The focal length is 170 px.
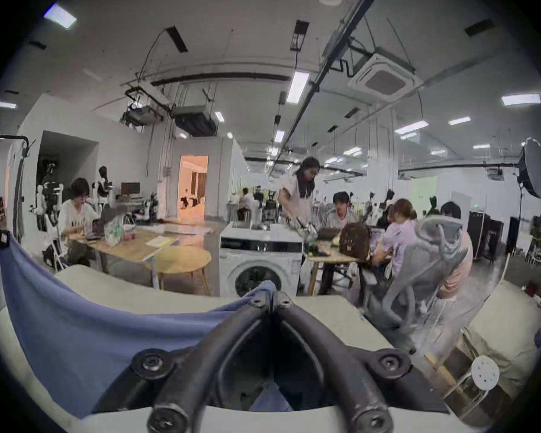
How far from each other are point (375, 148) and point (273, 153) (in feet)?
13.79

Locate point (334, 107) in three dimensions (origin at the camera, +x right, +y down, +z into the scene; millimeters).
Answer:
(2551, -4402, 5679)

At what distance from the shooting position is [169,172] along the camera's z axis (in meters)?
5.42

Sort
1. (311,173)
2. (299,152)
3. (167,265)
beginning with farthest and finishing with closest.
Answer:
1. (299,152)
2. (311,173)
3. (167,265)

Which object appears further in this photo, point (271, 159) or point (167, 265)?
point (271, 159)

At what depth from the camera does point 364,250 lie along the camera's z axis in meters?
1.14

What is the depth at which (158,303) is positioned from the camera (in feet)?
2.27

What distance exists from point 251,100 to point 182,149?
3178 mm

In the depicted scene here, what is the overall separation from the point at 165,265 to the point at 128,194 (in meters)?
4.18

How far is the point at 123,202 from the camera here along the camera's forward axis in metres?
3.42

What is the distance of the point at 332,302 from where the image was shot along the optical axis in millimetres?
888

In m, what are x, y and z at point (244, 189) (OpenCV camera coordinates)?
(-0.924, -0.936, 5.918)

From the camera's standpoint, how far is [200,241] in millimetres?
3584

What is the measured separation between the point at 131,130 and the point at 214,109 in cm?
323.9

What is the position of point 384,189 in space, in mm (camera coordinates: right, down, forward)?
(4048, -959, 5183)

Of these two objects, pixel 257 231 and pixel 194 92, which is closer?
pixel 257 231

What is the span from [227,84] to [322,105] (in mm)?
3724

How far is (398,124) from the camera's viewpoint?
462.3cm

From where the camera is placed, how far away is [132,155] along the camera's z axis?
4.05 m

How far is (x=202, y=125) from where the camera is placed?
464.5 cm

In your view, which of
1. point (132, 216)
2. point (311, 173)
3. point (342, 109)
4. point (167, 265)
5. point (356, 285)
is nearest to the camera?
point (167, 265)

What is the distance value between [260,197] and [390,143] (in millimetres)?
5396

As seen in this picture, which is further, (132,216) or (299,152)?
(299,152)
